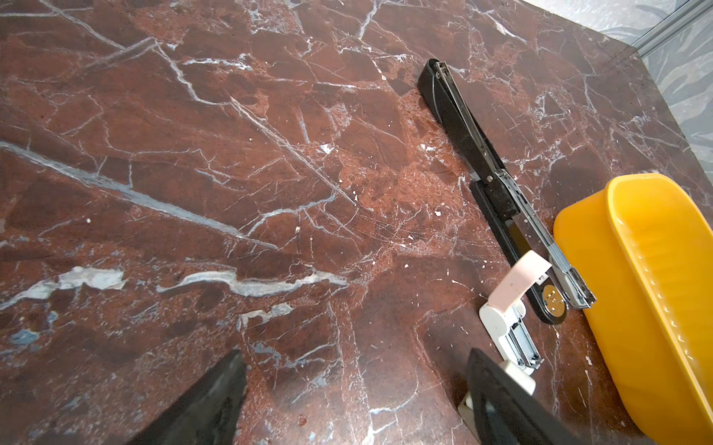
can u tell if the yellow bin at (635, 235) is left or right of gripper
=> Right
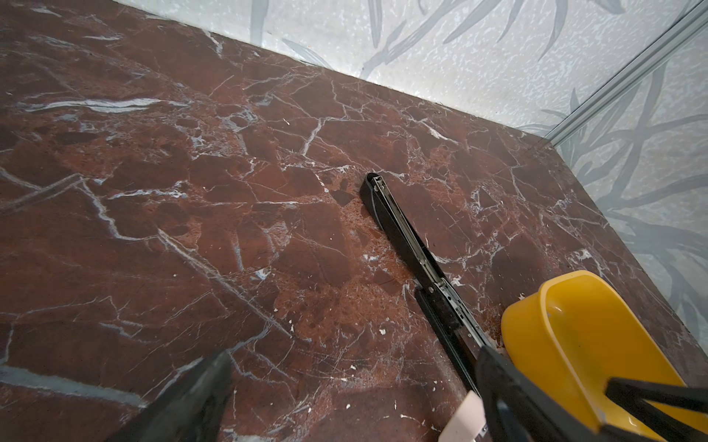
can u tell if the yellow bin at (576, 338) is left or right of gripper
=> Right
